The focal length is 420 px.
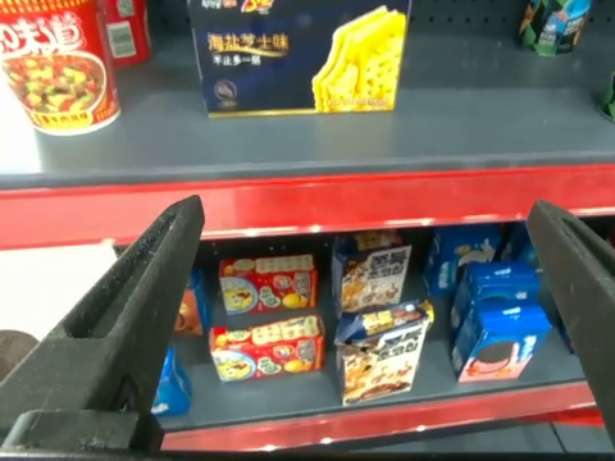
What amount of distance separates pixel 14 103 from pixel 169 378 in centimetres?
34.4

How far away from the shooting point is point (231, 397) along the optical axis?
1.927 ft

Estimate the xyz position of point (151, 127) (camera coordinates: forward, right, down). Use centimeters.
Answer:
(32.6, -11.8, -7.9)

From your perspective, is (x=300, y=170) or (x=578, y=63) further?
(x=578, y=63)

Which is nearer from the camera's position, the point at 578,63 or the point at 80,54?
the point at 80,54

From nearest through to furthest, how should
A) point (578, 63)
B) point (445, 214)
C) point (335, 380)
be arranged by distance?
point (445, 214) < point (578, 63) < point (335, 380)

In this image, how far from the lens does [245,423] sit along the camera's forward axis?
0.570m

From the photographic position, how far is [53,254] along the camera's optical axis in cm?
28.6

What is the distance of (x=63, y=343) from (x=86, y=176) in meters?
0.232

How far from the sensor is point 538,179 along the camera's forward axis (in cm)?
30.1

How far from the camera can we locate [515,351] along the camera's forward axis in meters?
0.548

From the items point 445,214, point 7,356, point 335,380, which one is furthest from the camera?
point 335,380

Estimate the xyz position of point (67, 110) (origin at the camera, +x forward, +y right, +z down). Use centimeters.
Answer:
(30.7, -17.1, -8.5)

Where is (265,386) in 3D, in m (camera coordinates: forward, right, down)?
(0.599, -0.059, 0.224)

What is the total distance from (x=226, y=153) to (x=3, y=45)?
149mm

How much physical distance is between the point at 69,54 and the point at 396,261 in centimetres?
46.3

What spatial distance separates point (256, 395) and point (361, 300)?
8.14 inches

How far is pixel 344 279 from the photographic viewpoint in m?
0.608

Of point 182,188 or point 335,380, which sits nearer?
point 182,188

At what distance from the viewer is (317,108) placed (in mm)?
345

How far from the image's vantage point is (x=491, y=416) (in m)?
0.610

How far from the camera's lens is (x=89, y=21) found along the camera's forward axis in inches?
11.09

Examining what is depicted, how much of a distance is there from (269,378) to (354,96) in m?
0.429
